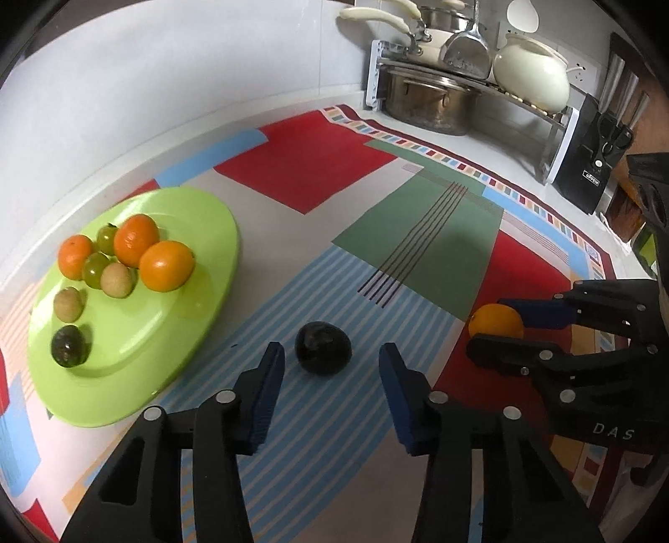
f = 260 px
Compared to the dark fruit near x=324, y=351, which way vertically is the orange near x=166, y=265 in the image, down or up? up
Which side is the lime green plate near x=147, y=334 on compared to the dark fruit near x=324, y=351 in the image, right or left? left
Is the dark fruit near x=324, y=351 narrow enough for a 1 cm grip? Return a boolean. false
